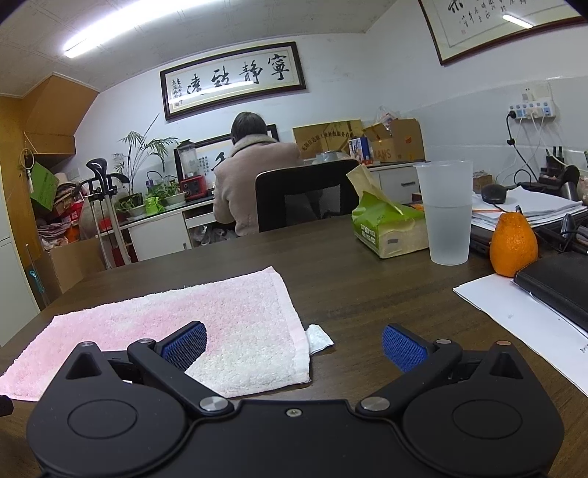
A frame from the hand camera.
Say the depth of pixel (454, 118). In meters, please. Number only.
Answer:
1.25
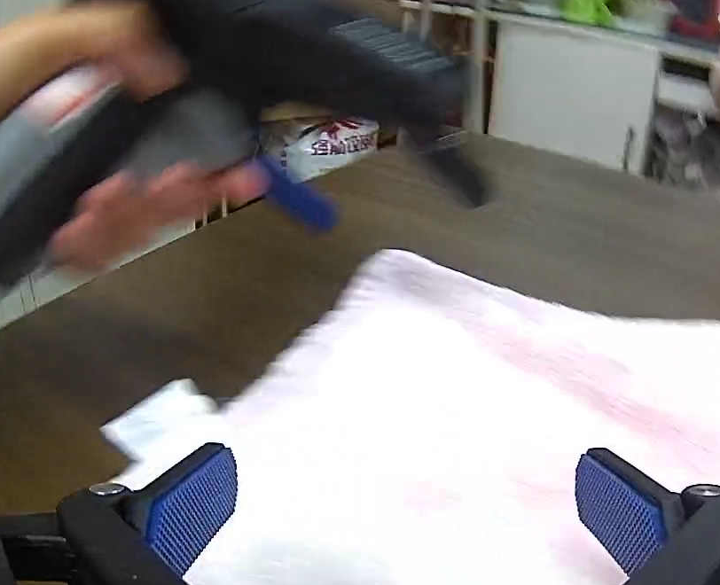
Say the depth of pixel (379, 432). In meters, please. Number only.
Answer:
0.27
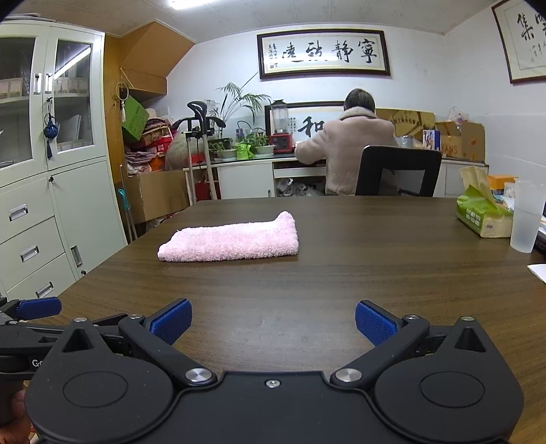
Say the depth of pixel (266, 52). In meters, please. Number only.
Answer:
1.83
